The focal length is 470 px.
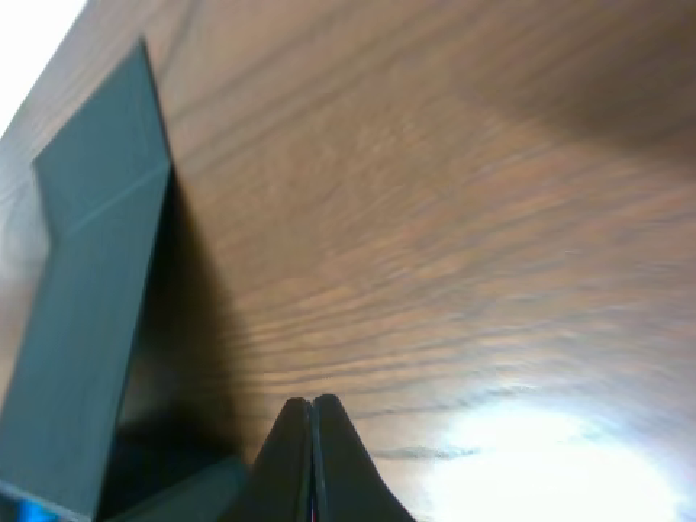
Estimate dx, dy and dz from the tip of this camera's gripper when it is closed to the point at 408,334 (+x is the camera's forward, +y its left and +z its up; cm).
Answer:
(8.0, -3.0, 0.8)

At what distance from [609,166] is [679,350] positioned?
5.0 centimetres

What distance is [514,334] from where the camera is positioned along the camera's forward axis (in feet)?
0.49

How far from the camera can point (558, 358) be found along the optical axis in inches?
5.65

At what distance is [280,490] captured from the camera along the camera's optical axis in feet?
0.21

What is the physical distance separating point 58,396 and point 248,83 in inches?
8.08

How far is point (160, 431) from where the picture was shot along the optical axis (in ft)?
0.99

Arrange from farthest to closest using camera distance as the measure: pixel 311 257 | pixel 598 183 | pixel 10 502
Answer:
pixel 10 502 > pixel 311 257 > pixel 598 183

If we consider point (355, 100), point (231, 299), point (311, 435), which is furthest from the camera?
point (231, 299)

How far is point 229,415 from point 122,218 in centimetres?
13.7

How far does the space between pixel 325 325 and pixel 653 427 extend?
0.11 meters

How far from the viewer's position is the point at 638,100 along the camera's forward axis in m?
0.12

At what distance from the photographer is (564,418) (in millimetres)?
145

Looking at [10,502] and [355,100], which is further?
[10,502]

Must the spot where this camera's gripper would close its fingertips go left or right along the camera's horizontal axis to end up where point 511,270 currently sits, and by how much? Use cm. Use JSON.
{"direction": "right", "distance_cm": 5.8}

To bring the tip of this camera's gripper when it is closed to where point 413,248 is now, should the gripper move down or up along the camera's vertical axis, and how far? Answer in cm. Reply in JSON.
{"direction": "up", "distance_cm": 3.9}

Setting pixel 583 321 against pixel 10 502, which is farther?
pixel 10 502

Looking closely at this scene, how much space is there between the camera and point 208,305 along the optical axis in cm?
25.0

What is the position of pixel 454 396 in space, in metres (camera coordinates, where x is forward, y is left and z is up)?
(0.166, -0.036, -0.047)

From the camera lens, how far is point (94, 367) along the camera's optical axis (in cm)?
23.5

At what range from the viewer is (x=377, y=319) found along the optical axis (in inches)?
7.16

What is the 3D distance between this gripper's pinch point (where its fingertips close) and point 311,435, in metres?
0.01

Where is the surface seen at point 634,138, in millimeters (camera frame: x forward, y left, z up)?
(125, -72, 31)

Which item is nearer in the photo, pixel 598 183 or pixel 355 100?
pixel 598 183

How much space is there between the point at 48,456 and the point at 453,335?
0.740ft

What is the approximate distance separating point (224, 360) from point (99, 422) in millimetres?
66

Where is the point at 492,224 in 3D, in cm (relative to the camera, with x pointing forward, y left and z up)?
(15.0, -4.4, 1.1)
